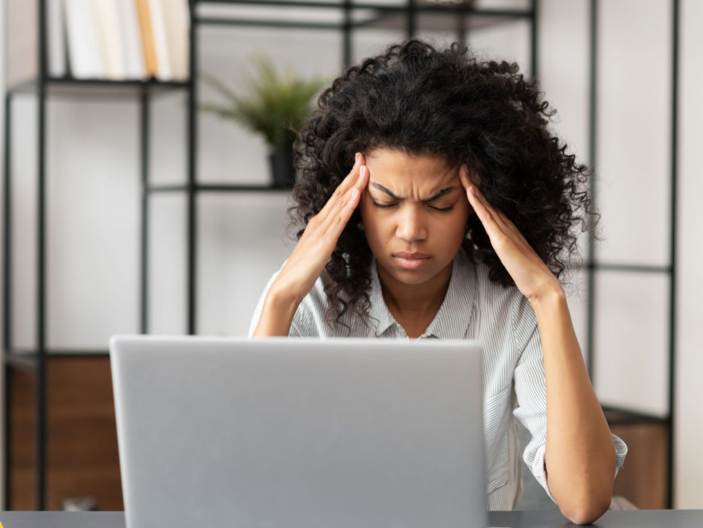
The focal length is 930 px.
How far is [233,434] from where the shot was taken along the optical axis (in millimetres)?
933

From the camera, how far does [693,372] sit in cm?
270

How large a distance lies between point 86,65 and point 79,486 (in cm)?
126

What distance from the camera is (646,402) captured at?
9.48 feet

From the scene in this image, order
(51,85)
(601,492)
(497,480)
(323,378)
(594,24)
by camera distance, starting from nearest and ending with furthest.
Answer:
(323,378), (601,492), (497,480), (51,85), (594,24)

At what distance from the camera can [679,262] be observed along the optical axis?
2.75m

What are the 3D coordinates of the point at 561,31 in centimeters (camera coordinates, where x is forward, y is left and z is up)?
(320, -72, 79)

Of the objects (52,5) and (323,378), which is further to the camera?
(52,5)

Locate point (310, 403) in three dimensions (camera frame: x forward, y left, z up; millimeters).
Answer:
(927, 41, -138)

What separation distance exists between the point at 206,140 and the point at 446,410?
2184 mm

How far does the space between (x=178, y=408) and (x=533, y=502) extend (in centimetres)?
110

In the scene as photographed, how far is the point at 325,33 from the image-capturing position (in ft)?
10.1

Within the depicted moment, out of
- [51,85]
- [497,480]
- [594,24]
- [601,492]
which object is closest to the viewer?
[601,492]

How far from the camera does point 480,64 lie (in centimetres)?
151

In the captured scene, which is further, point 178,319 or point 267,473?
point 178,319

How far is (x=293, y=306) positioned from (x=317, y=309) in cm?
10

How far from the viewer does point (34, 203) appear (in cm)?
282

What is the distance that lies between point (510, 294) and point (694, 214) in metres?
1.37

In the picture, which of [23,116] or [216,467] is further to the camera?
[23,116]

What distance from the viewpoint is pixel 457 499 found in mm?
951

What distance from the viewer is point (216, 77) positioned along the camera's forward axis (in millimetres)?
2974

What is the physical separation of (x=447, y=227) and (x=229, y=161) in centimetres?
171

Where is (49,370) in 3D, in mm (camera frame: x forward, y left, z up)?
(2826, 911, -321)
